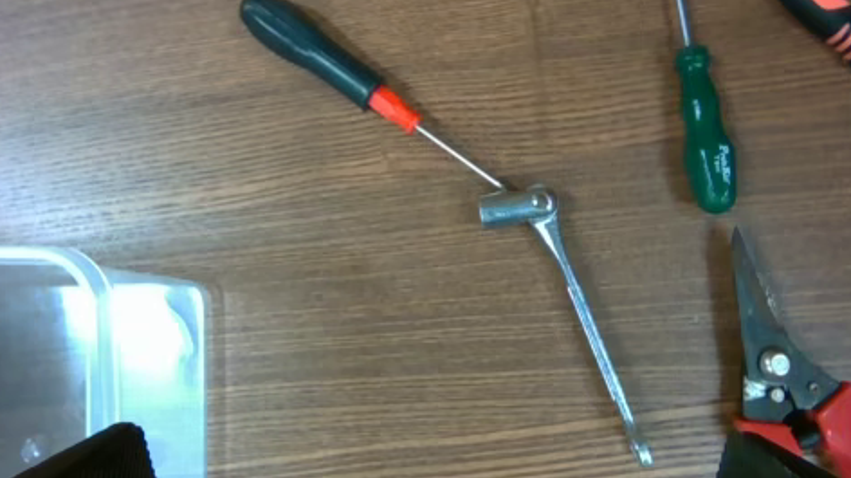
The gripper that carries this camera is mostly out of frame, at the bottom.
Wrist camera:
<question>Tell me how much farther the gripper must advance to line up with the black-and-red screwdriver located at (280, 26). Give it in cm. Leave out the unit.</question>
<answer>20.5</answer>
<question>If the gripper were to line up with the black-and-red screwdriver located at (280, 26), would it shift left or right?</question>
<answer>left</answer>
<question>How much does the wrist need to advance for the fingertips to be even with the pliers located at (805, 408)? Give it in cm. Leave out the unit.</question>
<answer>12.1</answer>
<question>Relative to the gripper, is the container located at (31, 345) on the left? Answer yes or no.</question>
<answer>Yes.</answer>
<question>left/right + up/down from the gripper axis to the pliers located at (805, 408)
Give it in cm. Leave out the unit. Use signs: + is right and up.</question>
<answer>(+15.5, -9.3)</answer>
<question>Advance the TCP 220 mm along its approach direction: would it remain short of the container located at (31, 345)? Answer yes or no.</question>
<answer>No.</answer>
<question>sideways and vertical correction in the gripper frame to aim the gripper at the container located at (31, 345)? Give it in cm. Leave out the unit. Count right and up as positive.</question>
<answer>(-19.4, -9.0)</answer>
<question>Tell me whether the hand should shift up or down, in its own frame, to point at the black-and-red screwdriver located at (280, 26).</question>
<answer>up</answer>
